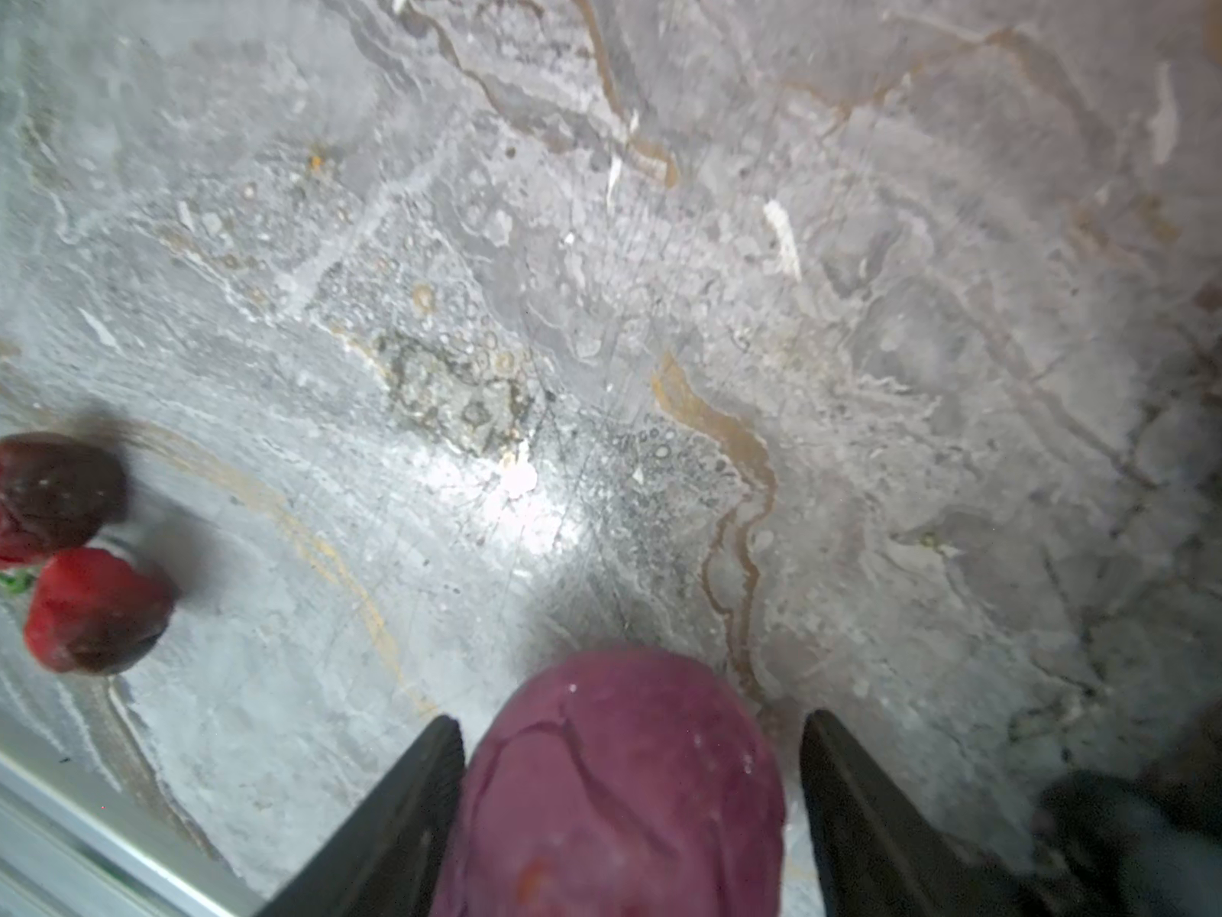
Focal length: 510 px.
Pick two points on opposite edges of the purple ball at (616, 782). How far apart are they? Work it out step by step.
True size ≈ 5.1 cm
Edge pixels: (463, 782), (781, 782)
Size in the image = 781 − 463 = 318 px
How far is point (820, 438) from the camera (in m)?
0.093
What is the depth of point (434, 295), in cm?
10.4
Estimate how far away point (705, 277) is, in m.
0.092
